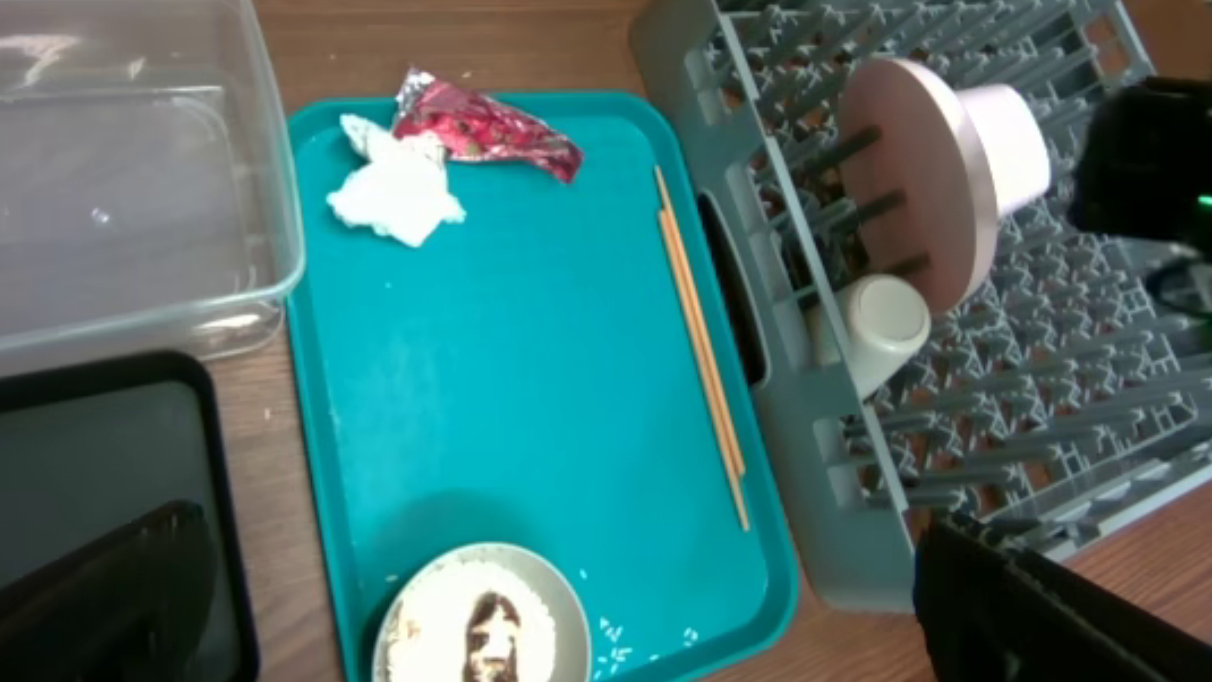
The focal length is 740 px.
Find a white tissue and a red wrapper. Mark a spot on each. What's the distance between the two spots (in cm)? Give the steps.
White tissue: pixel (397, 200), depth ≈ 47.0 cm
Red wrapper: pixel (488, 128), depth ≈ 51.2 cm
Difference in the image plane ≈ 7.6 cm
Depth difference = 51.2 - 47.0 = 4.2 cm
Total distance = sqrt(difference in the image plane^2 + depth difference^2) = sqrt(7.6^2 + 4.2^2) = 8.7 cm
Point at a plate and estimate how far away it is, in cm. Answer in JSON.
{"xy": [925, 177], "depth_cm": 52.3}
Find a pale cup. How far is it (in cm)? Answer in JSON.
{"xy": [884, 325], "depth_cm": 47.6}
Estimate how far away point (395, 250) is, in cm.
48.8
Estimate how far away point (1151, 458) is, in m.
0.65
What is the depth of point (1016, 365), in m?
0.64
